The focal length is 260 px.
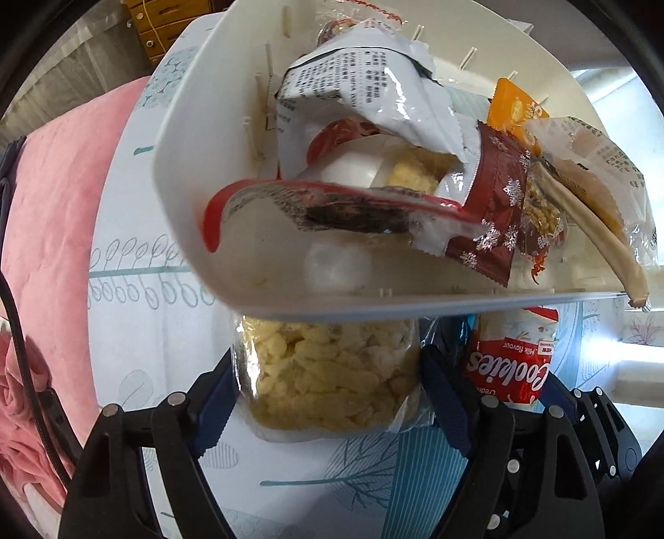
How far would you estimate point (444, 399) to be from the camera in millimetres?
82

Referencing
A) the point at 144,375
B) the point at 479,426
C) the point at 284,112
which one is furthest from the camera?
the point at 144,375

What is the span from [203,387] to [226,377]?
13mm

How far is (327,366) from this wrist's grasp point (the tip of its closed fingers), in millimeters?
35

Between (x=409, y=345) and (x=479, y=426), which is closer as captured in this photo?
(x=479, y=426)

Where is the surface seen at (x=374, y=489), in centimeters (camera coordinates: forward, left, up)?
(11.6, -2.7, -12.6)

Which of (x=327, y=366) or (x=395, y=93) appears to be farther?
(x=327, y=366)

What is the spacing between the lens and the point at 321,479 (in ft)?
0.368

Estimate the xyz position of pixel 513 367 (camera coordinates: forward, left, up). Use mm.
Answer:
(98, -91, -43)

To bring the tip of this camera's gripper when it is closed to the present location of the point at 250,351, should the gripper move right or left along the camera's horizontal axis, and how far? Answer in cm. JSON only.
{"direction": "left", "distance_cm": 3.2}

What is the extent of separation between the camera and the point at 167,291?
11.1cm

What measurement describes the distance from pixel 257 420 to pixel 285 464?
1.72 inches

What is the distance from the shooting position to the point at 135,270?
0.358 ft

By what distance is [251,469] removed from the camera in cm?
10.8

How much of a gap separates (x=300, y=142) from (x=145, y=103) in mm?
146

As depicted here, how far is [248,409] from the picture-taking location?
0.313ft

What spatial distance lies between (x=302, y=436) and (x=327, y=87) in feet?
0.459

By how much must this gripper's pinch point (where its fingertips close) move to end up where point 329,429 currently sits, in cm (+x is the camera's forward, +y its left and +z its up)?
(-3.6, 0.0, -2.7)

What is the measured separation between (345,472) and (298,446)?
3.3 centimetres

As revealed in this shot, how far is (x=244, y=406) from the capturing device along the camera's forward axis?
96 millimetres

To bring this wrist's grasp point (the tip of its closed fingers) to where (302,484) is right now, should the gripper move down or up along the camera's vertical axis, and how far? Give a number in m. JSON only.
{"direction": "down", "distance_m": 0.080}

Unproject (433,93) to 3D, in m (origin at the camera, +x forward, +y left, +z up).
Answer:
(0.070, -0.038, 0.070)

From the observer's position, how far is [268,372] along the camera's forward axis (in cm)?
9.5

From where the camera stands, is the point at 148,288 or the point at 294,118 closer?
the point at 294,118

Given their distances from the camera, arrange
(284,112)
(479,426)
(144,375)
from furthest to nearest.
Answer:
(144,375) → (284,112) → (479,426)

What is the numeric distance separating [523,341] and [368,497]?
128mm

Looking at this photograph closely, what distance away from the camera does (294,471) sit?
111 mm
